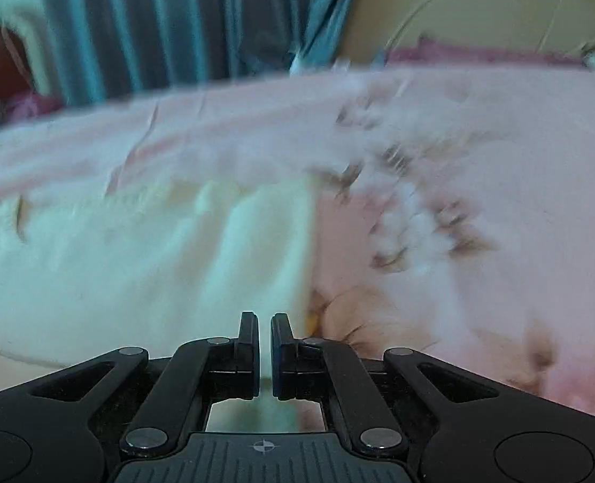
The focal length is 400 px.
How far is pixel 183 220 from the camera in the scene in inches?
11.15

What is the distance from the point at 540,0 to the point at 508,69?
1.336 metres

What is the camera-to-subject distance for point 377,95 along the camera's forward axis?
0.435 meters

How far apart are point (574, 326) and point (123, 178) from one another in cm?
37.5

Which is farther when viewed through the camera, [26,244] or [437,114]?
[437,114]

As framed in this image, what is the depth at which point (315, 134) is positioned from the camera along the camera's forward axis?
38.2 centimetres

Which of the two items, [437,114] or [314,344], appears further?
[437,114]

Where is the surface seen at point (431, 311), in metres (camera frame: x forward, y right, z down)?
(0.221, 0.078, 0.041)

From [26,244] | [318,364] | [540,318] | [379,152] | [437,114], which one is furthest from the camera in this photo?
[437,114]

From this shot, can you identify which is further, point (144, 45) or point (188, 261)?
point (144, 45)

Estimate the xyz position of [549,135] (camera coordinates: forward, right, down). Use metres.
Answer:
(0.358, 0.275, -0.110)

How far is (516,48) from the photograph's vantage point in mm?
1418

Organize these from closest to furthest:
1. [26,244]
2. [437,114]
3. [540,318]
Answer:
[540,318] < [26,244] < [437,114]

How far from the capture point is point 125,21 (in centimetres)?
125.5

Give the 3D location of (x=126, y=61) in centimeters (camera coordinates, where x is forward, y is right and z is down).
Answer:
(136.0, -66.8, -71.7)

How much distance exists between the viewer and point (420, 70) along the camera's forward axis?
0.489 metres

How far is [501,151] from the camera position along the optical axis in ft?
1.114

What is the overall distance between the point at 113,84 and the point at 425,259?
1555mm

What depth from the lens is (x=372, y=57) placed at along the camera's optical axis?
4.765 feet

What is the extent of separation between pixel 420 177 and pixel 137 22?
142.6cm

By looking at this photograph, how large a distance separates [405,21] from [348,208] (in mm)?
1414

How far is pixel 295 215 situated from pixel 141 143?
21.0 cm

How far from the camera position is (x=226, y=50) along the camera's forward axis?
1375 mm
